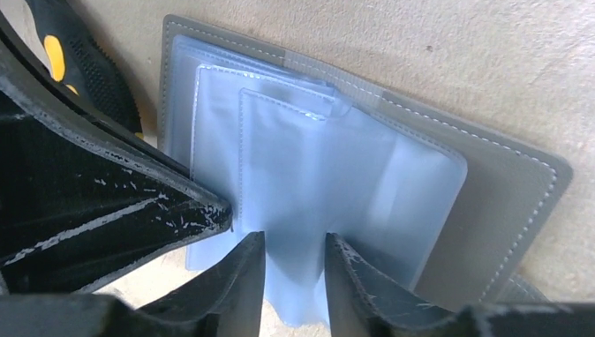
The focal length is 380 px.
depth check: point (167, 306) vs point (589, 2), which is farther

Point (589, 2)

Quick one: point (228, 310) or point (412, 49), which is farther out from the camera?

Point (412, 49)

Find the depth of point (548, 222). Roughly is fine.

12 cm

Please verify whether the lens is less than 20 cm from point (8, 251).

Yes

Where along the depth axis is point (406, 253), counting from the camera? Roughly is fine.

13 cm

